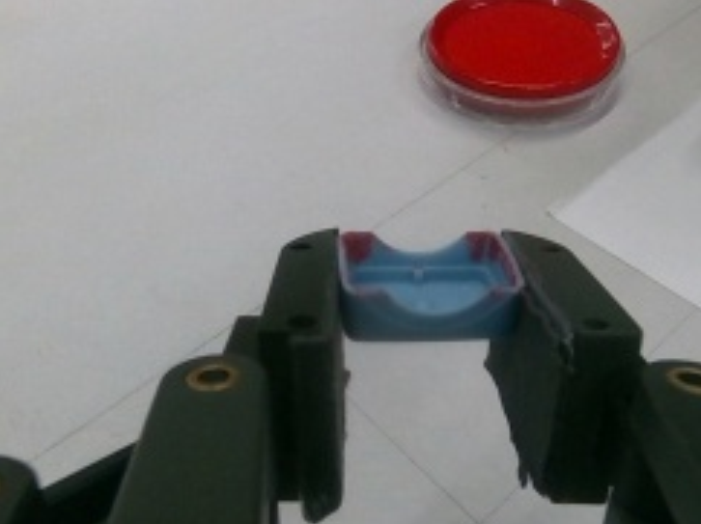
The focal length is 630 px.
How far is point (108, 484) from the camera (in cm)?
7.5
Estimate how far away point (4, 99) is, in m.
0.258
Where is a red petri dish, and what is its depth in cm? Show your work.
Pixel: (519, 50)
Opposite edges: (424, 56), (621, 56)
Apparent span = 621 - 424 = 197 px
Real span ≈ 7.5 cm
Distance from the camera = focal length * real span / apparent span = 630 * 7.5 / 197 = 24.0 cm
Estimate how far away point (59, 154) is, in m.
0.236
